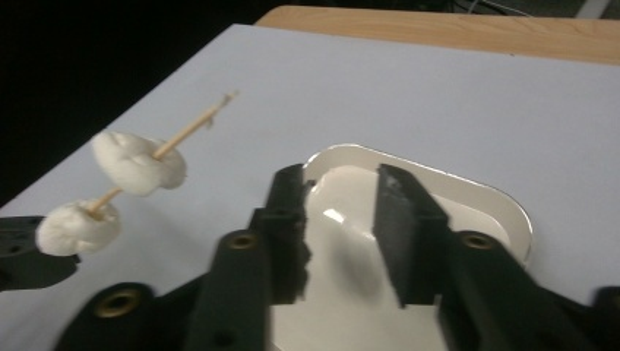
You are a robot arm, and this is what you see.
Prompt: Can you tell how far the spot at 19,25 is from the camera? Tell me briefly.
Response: 0.601m or so.

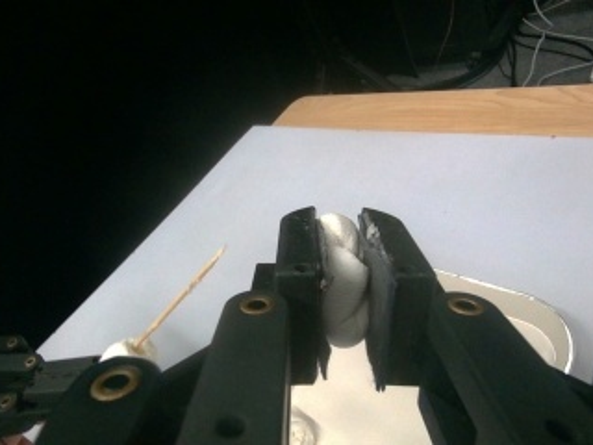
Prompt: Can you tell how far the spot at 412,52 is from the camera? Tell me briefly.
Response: 1.448m or so.

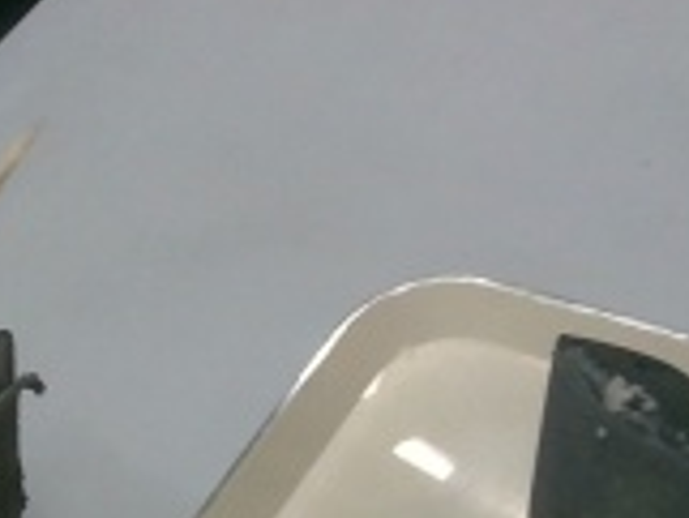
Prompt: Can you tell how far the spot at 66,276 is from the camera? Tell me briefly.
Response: 0.339m or so.

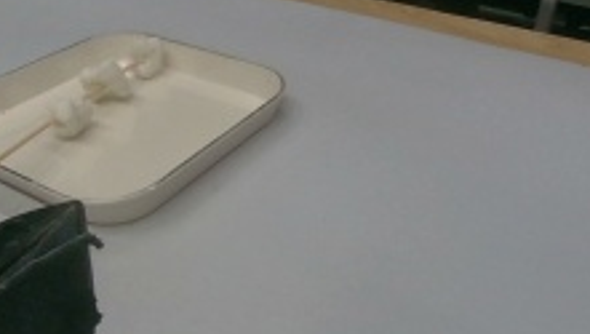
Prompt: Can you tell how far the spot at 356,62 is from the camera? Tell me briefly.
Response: 0.398m or so.

